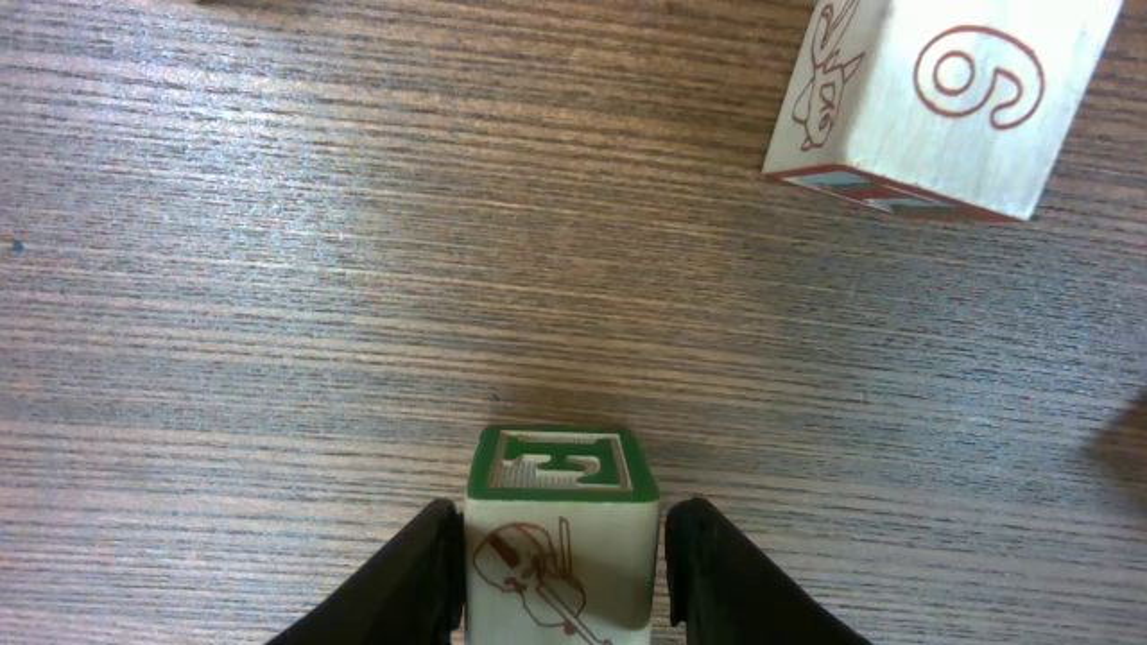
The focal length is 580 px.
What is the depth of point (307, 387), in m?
0.114
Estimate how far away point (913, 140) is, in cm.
8.0
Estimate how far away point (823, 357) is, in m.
0.116
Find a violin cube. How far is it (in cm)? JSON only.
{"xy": [563, 509], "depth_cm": 8.6}
